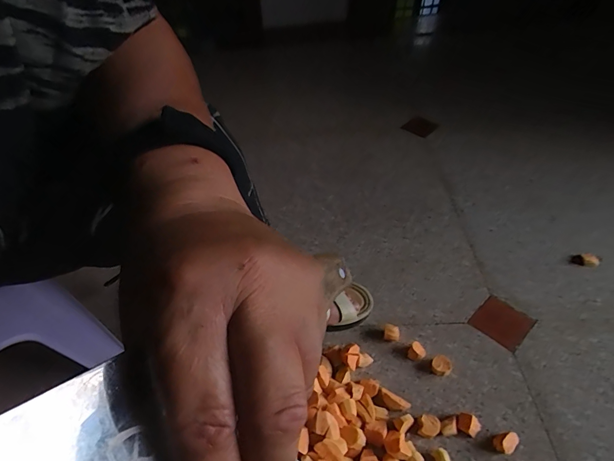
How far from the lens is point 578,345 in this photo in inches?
26.05

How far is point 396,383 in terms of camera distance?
2.029 ft

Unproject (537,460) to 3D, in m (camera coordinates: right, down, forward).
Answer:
(0.325, 0.327, 0.542)

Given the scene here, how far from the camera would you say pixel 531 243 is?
2.671ft

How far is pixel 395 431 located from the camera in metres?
0.549

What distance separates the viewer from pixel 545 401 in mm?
597

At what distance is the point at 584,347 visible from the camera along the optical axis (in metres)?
0.659

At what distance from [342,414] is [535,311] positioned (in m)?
0.409

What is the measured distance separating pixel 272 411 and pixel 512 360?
2.199 feet

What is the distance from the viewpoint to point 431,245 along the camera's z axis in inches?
32.37

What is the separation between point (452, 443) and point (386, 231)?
44.0 centimetres

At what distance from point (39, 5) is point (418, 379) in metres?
0.647

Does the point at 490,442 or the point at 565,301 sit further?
the point at 565,301

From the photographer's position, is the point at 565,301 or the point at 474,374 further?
the point at 565,301

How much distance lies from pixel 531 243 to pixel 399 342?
379 millimetres

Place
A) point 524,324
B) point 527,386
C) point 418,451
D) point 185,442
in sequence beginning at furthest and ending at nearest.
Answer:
point 524,324 → point 527,386 → point 418,451 → point 185,442

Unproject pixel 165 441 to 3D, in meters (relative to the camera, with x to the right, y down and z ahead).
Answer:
(-0.038, 0.057, 0.096)

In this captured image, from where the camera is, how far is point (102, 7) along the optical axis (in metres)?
0.212

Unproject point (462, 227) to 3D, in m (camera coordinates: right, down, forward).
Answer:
(0.339, -0.004, 0.857)

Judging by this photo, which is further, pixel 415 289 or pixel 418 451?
pixel 415 289

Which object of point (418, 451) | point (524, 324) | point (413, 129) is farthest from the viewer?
point (413, 129)

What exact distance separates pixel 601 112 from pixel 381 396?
0.984 metres

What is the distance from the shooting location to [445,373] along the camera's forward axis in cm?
61.4
